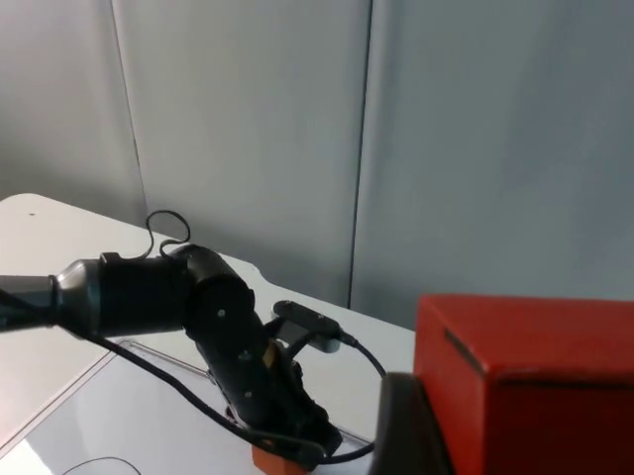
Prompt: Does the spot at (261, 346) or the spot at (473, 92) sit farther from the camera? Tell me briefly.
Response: The spot at (473, 92) is deeper.

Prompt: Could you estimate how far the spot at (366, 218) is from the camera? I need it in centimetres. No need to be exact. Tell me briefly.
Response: I'd say 84 centimetres.

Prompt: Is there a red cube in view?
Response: yep

